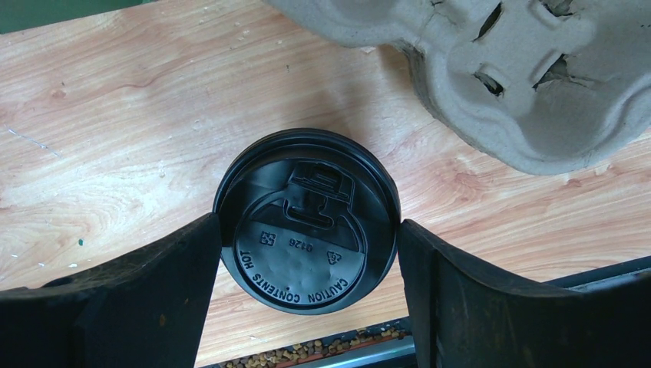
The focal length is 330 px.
Looking at pixel (15, 38) and pixel (262, 317), the one further back is pixel (262, 317).
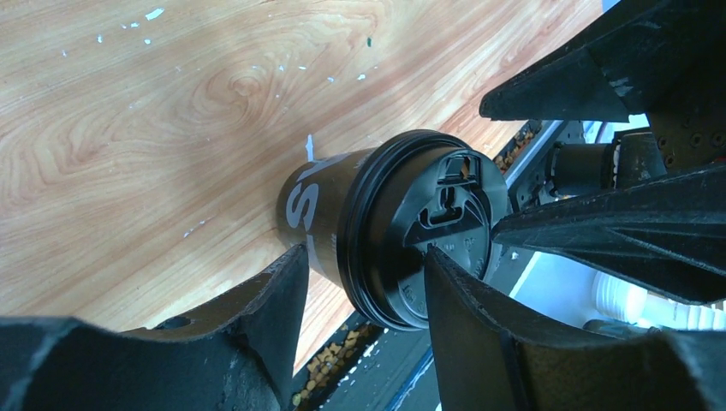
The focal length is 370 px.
Looking at pixel (312, 34) and pixel (532, 134), the one further back is pixel (532, 134).
